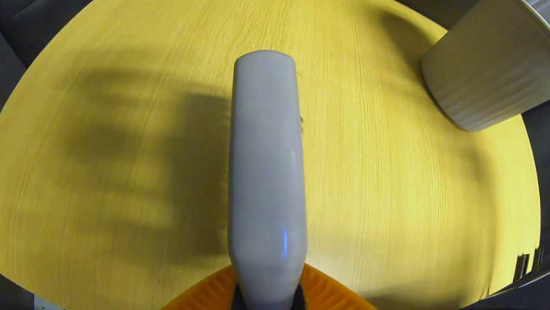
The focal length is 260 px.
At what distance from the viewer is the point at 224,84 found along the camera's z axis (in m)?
0.197

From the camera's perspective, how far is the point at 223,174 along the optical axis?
0.568ft

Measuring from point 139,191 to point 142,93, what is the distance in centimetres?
8.8

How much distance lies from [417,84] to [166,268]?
0.335 m

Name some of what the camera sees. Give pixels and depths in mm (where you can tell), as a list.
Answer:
- smooth plastic broom (265,177)
- matt wood-grain tabletop (121,122): 165 mm
- finely ribbed matt bin (496,71)

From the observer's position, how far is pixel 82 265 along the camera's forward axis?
123 mm

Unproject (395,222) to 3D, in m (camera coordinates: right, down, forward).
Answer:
(0.106, 0.067, 0.195)

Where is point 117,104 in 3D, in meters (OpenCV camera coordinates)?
(-0.125, -0.045, 0.168)

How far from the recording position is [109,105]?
16.6 cm

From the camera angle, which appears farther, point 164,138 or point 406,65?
point 406,65

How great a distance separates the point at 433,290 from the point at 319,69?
27.8 centimetres

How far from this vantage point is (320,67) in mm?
227

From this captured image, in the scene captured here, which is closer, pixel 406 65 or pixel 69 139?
pixel 69 139

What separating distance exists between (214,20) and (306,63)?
10.8cm

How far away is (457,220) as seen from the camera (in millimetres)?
214

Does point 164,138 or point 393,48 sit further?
point 393,48

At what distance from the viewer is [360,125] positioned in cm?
21.6

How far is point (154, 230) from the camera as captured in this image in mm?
148
